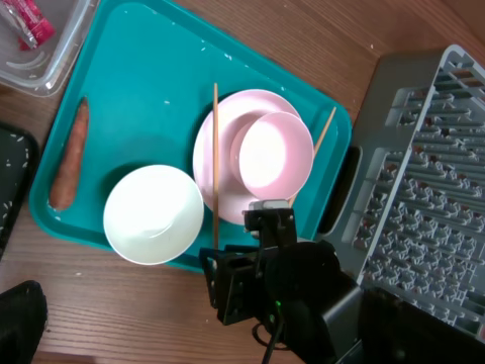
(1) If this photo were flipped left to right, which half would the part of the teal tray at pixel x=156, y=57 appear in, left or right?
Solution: right
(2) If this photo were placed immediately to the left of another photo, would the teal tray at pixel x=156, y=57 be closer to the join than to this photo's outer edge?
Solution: no
